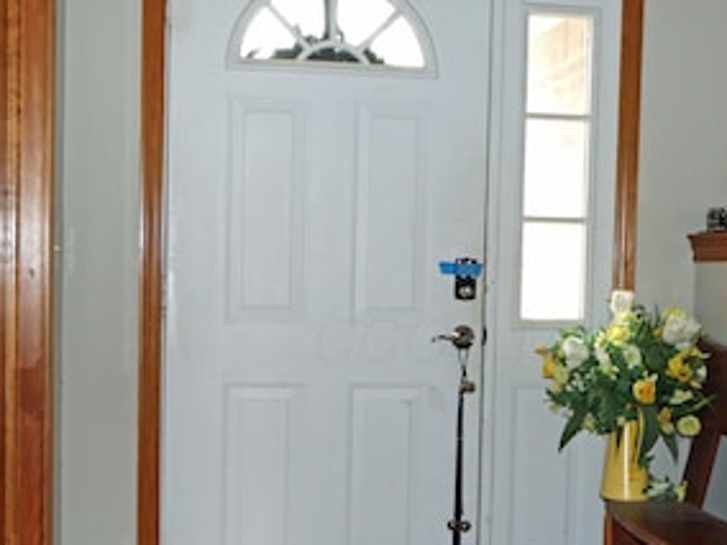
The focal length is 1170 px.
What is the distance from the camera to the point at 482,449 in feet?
11.3

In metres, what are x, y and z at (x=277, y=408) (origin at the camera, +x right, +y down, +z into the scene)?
(-0.24, 0.39, 3.38)

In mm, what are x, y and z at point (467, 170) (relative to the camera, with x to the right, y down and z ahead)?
(305, -298, 3419)

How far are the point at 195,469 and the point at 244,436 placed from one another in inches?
6.4

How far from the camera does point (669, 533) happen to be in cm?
284

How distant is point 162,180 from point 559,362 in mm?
1204

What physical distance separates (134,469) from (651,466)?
1513 millimetres

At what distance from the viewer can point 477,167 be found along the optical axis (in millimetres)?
3425

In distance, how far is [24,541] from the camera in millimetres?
2892

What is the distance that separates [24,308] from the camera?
9.53ft

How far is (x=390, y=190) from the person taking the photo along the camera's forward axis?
11.2ft

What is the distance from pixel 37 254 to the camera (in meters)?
2.92

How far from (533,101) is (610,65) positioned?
25cm

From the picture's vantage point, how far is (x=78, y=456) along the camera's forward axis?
328cm

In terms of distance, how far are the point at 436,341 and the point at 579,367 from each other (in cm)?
46

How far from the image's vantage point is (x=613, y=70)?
3.47 meters

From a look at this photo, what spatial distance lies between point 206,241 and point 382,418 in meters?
0.71

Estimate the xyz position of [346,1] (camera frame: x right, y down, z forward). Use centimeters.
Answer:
(-4, -77, 340)
